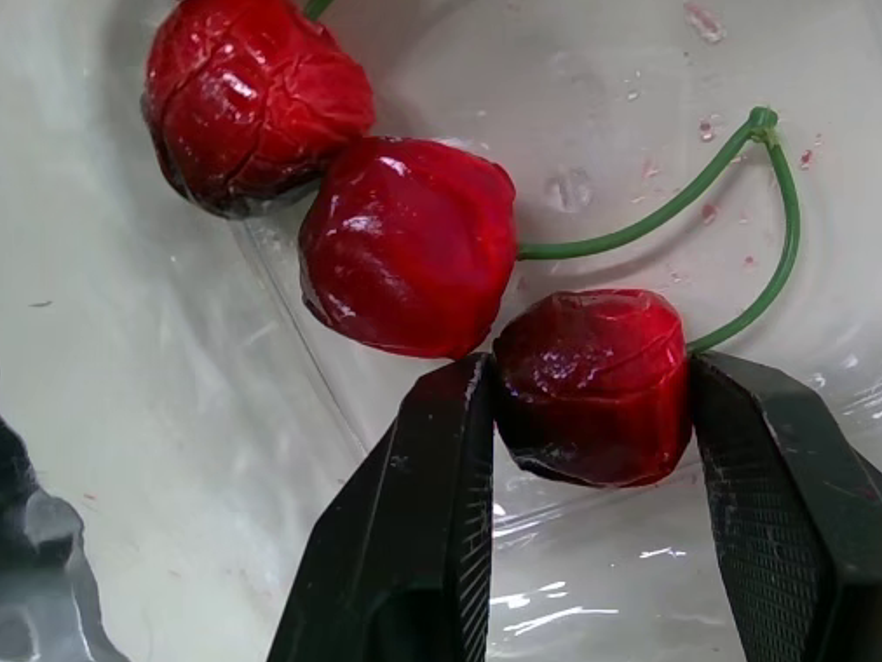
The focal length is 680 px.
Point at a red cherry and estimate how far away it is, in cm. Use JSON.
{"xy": [257, 98], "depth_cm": 8.8}
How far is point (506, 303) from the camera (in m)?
0.114
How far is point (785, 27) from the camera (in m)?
0.099
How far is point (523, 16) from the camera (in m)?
0.102
